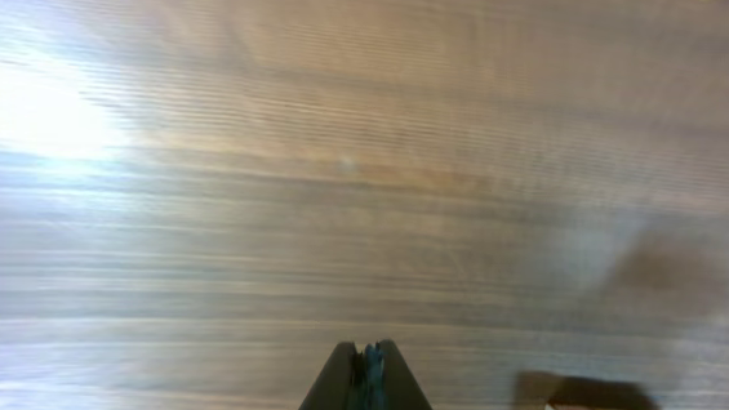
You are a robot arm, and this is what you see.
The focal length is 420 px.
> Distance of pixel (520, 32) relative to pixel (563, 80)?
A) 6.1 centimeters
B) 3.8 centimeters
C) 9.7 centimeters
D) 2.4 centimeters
B
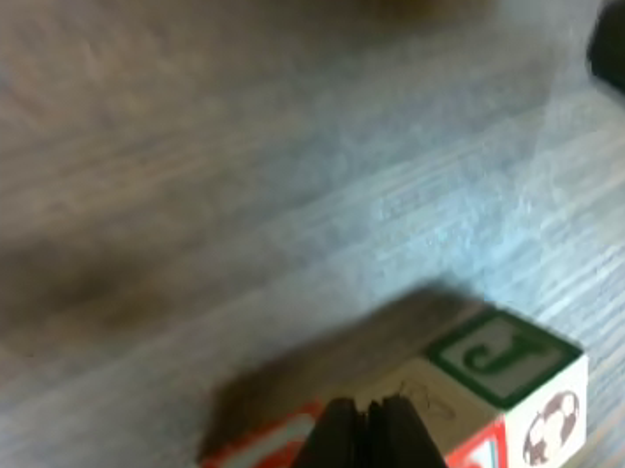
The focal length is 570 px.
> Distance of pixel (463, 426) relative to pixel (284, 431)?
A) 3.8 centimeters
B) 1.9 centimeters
A
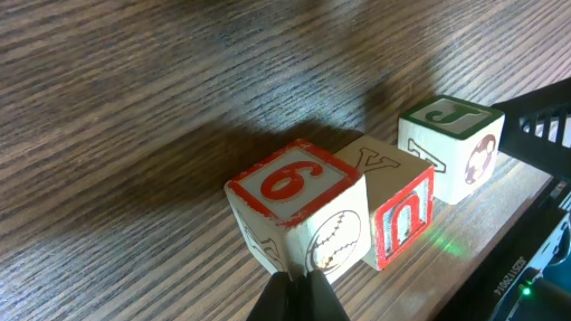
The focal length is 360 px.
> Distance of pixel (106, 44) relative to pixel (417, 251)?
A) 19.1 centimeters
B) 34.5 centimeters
A
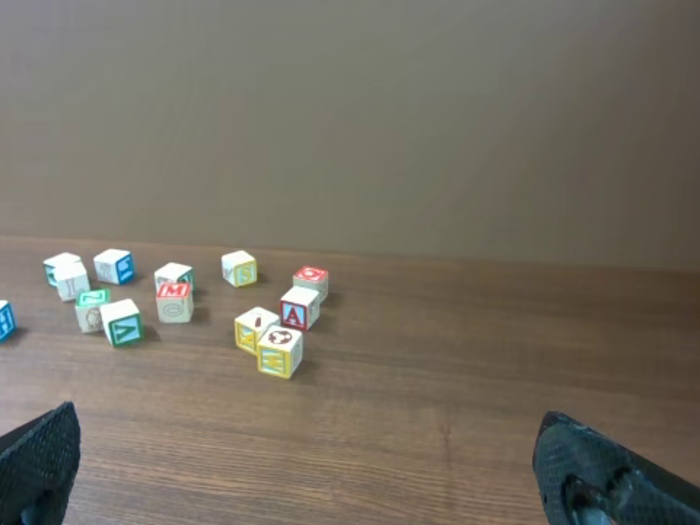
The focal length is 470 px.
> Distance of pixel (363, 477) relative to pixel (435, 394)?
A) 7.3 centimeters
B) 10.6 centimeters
B
